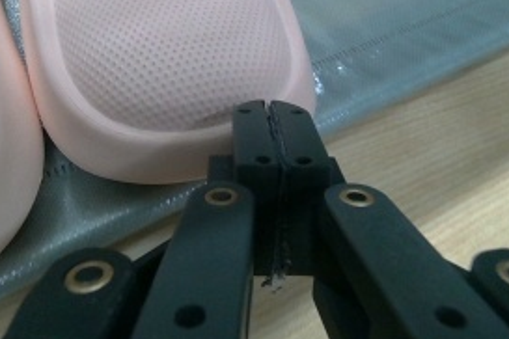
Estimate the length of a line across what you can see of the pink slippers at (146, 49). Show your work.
Physical size ≈ 8.3 cm
Edge pixels: (27, 52), (305, 47)
Size in pixels = √((305 − 27)² + (52 − 47)²) = 278 px
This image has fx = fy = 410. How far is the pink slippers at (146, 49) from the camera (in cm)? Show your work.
Depth = focal length × physical size ÷ size in pixels = 410 × 8.3 ÷ 278 = 12.2 cm
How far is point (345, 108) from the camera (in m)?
0.151
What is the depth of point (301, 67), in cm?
12.3
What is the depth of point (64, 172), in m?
0.124
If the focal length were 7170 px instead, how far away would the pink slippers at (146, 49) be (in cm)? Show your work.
Depth = focal length × physical size ÷ size in pixels = 7170 × 8.3 ÷ 278 = 214.1 cm
